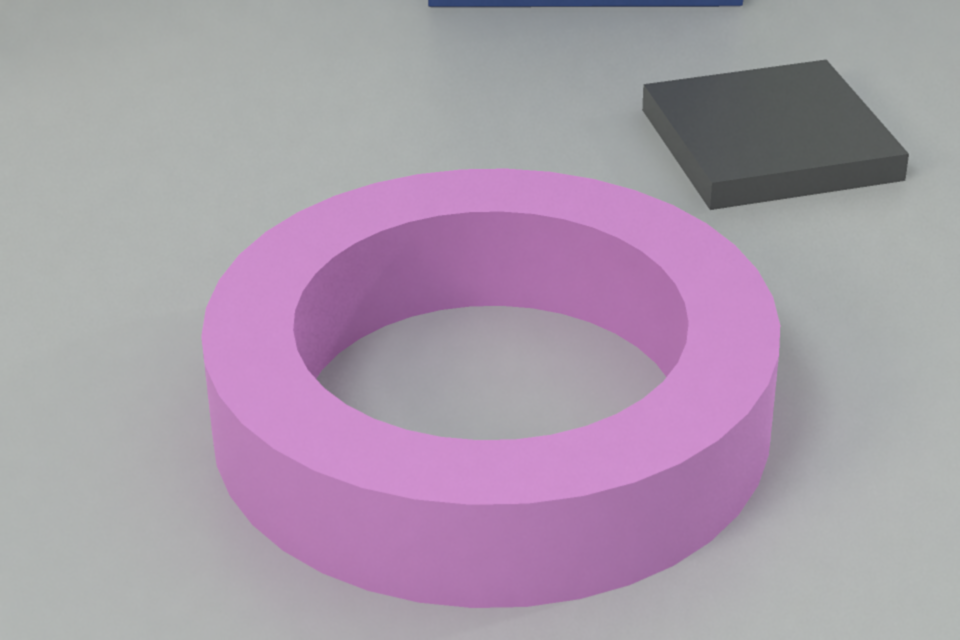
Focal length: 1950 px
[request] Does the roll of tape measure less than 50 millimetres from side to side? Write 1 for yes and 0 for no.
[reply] 0
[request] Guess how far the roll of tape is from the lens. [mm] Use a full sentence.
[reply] Relative to the camera, the roll of tape sits at a depth of 333 millimetres.
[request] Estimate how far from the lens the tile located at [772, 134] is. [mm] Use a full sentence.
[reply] From the look of it, the tile located at [772, 134] is 465 millimetres from the camera.
